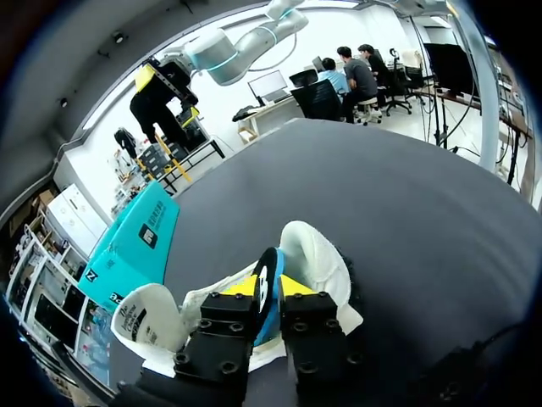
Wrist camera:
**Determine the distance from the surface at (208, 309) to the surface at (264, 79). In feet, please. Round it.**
about 11 ft

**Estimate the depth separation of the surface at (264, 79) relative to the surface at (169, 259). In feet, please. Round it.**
about 7 ft

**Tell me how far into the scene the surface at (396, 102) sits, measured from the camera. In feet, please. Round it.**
about 7 ft

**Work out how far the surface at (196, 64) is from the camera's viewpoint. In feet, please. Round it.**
about 1 ft

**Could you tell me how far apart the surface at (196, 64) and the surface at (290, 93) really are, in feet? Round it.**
about 9 ft

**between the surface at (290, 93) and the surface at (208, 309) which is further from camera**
the surface at (290, 93)

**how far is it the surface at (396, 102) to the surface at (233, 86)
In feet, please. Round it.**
about 9 ft

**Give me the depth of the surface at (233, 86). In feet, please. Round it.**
about 8 ft

